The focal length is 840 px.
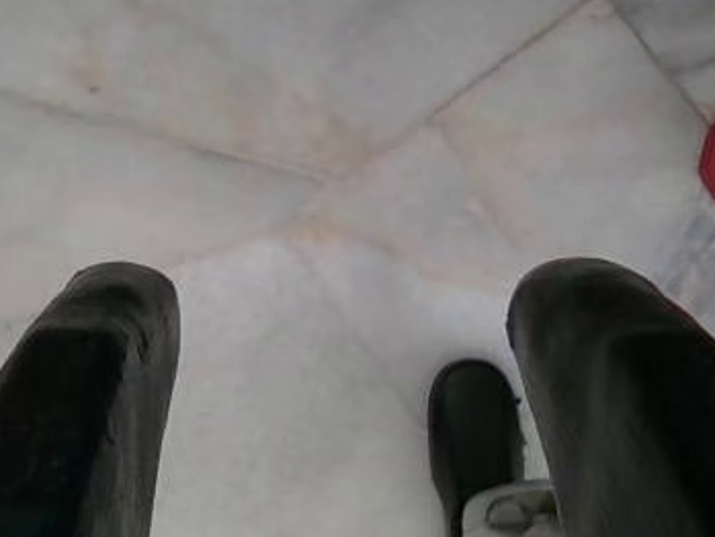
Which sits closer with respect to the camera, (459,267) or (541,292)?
(541,292)

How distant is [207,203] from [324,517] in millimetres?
264

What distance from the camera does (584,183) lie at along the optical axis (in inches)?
26.14

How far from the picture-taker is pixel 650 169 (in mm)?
663

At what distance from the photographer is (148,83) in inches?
26.54

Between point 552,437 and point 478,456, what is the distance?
0.537 meters

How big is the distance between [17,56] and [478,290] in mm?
425

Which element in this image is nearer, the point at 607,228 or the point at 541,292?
the point at 541,292

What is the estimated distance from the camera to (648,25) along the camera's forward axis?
0.665 meters

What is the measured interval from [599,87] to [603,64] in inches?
0.71

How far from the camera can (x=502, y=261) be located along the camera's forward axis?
26.12 inches

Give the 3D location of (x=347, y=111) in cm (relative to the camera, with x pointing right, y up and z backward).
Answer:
(-0.9, 12.5, -66.8)

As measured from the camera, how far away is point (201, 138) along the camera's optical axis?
0.671 meters

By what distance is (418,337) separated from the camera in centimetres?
66.3

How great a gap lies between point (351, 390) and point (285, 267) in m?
0.110

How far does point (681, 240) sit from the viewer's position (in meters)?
0.662

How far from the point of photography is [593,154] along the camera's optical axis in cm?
66.4

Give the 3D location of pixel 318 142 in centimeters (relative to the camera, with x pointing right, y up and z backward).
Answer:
(-3.1, 10.1, -66.8)

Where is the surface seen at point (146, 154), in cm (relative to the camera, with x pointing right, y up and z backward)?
(-17.2, 9.3, -67.3)

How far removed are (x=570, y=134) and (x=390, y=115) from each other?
14.1cm

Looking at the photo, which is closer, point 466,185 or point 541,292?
point 541,292
